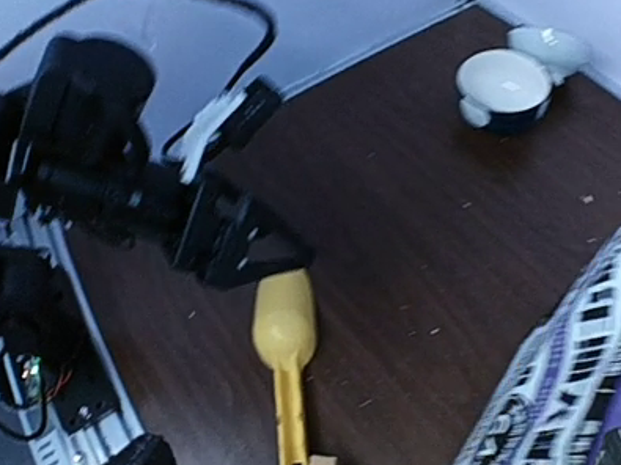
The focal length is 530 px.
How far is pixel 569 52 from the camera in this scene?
0.58 meters

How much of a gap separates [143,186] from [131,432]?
278 mm

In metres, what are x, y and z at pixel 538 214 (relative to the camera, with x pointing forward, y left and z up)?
(0.544, -0.247, 0.017)

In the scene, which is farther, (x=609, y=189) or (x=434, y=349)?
(x=609, y=189)

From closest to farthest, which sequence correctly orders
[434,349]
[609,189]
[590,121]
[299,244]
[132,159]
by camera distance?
[132,159] < [299,244] < [434,349] < [609,189] < [590,121]

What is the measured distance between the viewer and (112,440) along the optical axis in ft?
1.58

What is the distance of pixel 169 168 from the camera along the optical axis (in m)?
0.36

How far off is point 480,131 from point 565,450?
0.48 metres

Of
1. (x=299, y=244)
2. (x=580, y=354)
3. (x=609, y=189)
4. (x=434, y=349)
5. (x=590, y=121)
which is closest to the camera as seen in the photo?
(x=580, y=354)

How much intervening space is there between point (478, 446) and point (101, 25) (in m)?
0.55

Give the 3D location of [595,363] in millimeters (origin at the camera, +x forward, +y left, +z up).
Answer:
(233, -139, -68)

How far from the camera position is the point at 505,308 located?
1.622 ft

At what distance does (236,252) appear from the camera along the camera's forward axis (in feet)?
1.15

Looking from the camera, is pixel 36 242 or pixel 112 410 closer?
pixel 112 410

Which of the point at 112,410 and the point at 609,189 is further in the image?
the point at 609,189

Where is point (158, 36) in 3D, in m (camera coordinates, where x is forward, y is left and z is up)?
(0.593, 0.187, 0.229)

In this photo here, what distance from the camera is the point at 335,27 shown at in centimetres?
72.6

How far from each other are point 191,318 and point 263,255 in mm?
209

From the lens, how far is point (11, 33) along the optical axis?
489 mm

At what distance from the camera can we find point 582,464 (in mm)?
191

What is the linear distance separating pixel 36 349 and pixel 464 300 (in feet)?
1.38

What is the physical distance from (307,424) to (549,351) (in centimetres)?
25.7

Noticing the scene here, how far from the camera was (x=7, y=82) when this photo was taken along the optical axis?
1.720 feet
